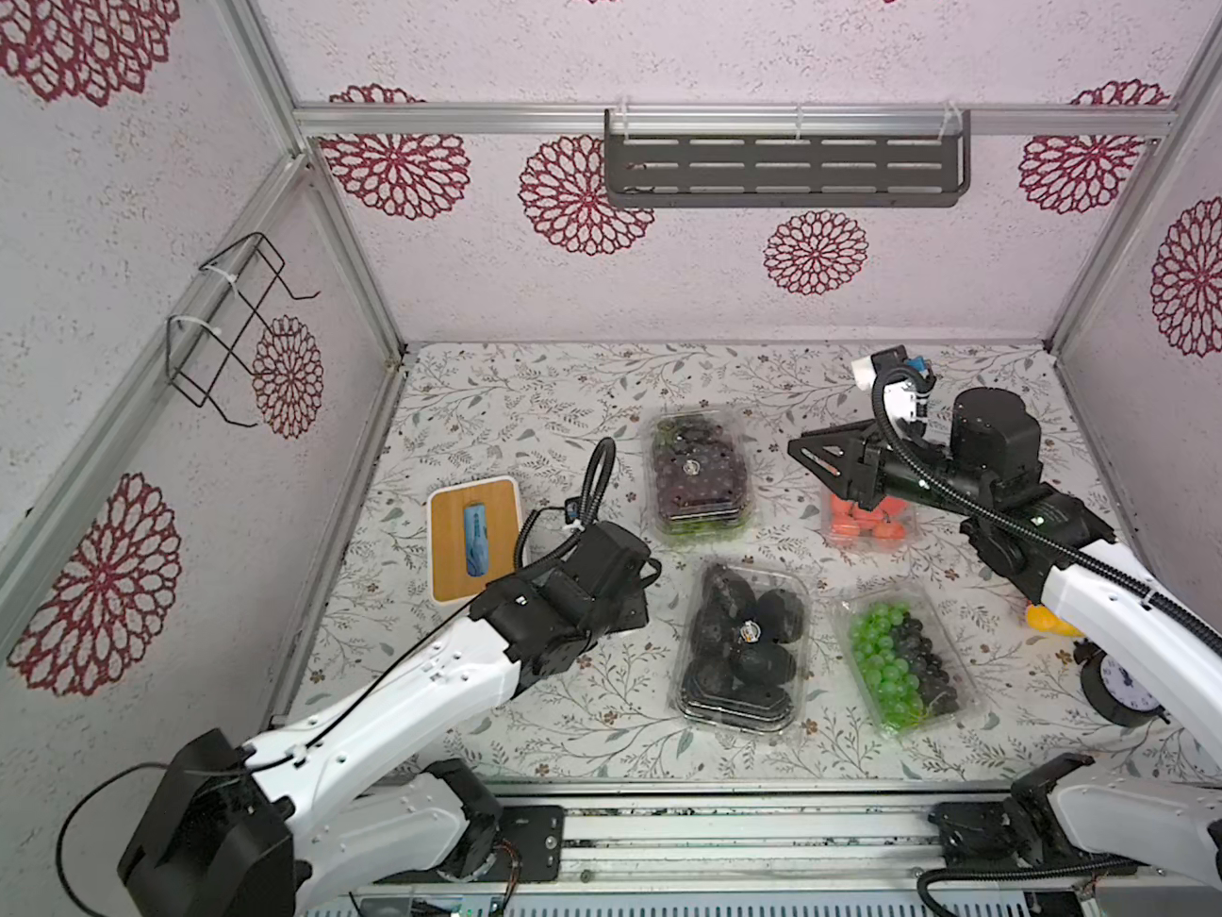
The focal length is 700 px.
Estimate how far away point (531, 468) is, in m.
1.072
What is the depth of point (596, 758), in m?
0.816
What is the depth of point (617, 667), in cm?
88.2
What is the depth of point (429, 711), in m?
0.493
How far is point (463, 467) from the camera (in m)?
1.074
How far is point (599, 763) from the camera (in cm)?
81.1
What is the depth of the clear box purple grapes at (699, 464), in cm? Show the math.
Opposite edges: (655, 464), (743, 464)
Actual size ≈ 12.8 cm
Apparent size = 743 − 655 = 88 px
Depth = focal length × actual size / apparent size = 700 × 12.8 / 88 = 101.8 cm
